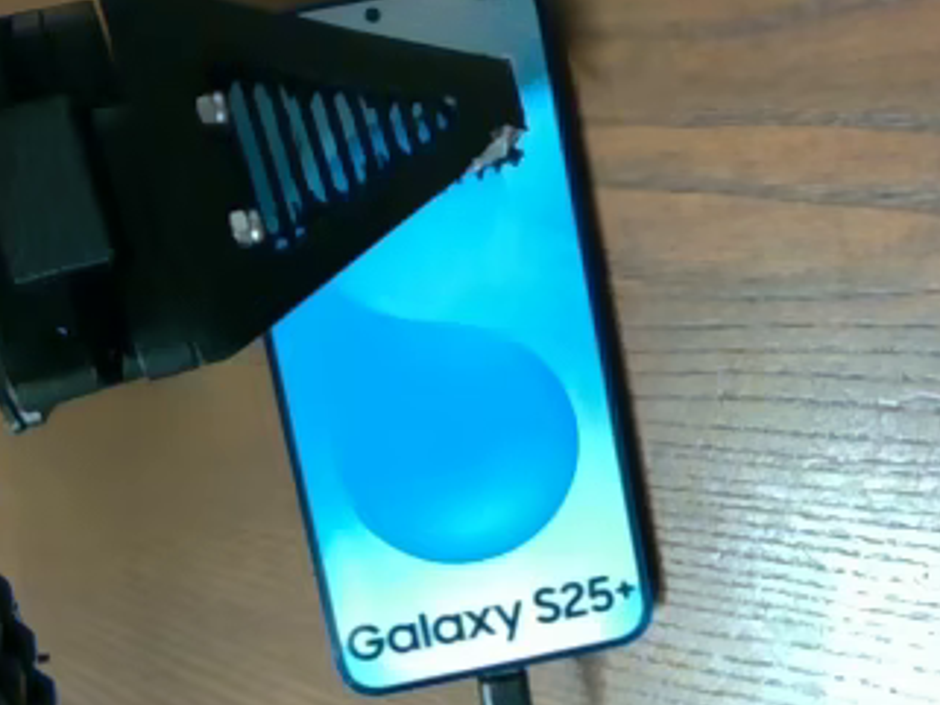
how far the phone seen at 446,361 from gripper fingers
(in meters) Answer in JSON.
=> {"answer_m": 0.130}
